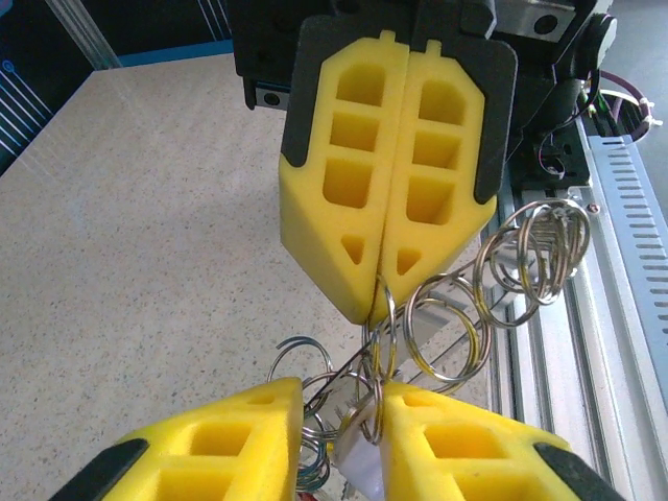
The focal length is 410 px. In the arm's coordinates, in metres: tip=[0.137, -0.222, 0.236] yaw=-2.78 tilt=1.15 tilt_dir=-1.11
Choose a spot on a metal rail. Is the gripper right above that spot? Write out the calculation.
Metal rail: pixel (616, 262)
Where the gripper would land: below the image
Offset right in the image ≈ 0.187 m
Offset up in the image ≈ 0.172 m
Image right, in the arm's axes = (cos(yaw), sin(yaw)) = (cos(-2.78), sin(-2.78)) = (-0.935, -0.354)
Image up, in the arm's axes = (-sin(yaw), cos(yaw)) = (0.354, -0.935)
Move = offset right × image right + offset up × image up = 0.187 × (-0.935, -0.354) + 0.172 × (0.354, -0.935) = (-0.114, -0.227) m
Goal = tip + move = (0.137, -0.222) + (-0.114, -0.227) = (0.023, -0.449) m
Length of the move = √((-0.114)² + (-0.227)²) = 0.254 m
Lined up (within 0.02 m)? 0.254 ≥ 0.02, so no
